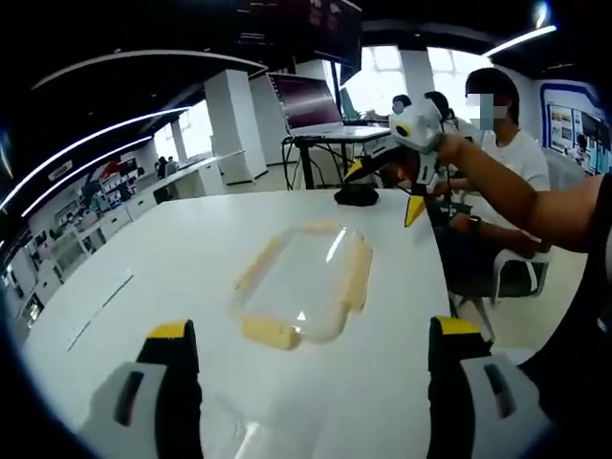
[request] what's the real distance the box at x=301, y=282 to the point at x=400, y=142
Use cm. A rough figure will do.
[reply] About 28 centimeters apart.
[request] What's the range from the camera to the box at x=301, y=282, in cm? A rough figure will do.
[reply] Somewhere near 25 centimeters.
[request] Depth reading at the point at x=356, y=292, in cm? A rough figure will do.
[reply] About 21 centimeters.
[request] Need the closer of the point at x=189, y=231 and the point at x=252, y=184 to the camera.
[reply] The point at x=189, y=231.
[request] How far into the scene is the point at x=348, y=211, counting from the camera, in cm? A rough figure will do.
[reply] It's 41 centimeters away.
